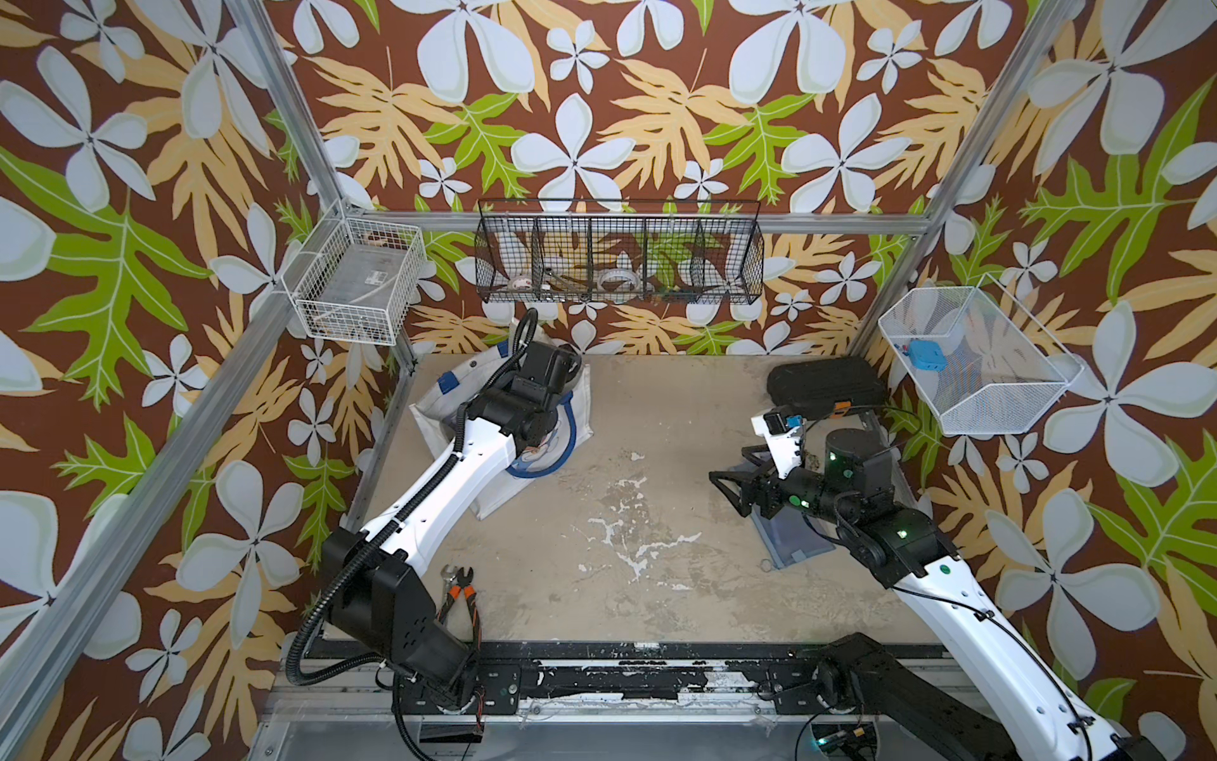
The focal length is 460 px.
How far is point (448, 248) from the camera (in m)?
1.016
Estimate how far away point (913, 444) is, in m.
1.035
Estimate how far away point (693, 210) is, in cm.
95.5
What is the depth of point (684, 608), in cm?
84.6
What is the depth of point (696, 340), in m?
1.246
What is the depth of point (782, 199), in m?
0.934
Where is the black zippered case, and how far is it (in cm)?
(862, 389), 110.4 cm
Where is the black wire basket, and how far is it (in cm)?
(538, 250), 98.6 cm
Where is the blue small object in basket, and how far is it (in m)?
(923, 354), 0.873 m
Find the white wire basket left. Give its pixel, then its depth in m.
(359, 274), 0.881 m
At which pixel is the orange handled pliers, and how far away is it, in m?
(463, 578), 0.872 m
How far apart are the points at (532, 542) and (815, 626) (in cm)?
54.3
